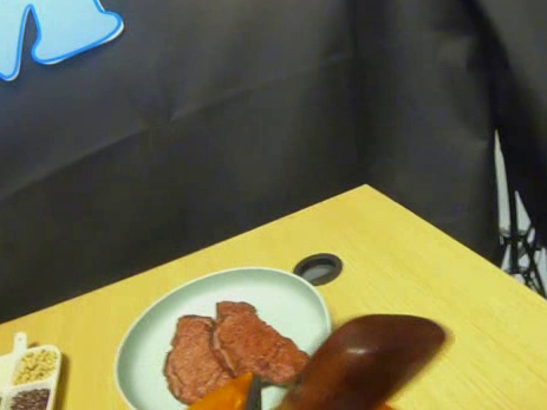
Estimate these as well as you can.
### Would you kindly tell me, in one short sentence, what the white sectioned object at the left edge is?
It looks like a divided tray holding small grains or beans.

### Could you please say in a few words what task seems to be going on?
Possibly handling or serving food.

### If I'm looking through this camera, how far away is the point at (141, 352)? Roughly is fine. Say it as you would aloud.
Three hundred twenty millimetres

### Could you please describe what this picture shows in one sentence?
A light wooden table in front of a dark cloth backdrop holds a pale round plate with two brown pieces of what looks like meat, a sectioned tray of small grains or beans at the left edge, and a glossy dark reddish-brown object in the foreground.

